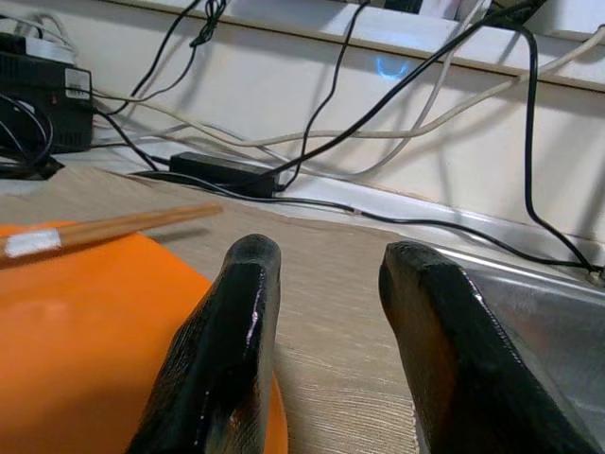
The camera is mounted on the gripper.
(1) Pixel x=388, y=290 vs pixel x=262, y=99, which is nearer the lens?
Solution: Pixel x=388, y=290
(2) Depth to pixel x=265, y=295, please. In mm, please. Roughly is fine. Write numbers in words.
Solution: Seventy-one millimetres
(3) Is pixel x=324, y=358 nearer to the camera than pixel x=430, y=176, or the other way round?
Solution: Pixel x=324, y=358
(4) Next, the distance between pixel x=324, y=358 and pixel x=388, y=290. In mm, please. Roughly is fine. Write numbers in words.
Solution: One hundred ten millimetres
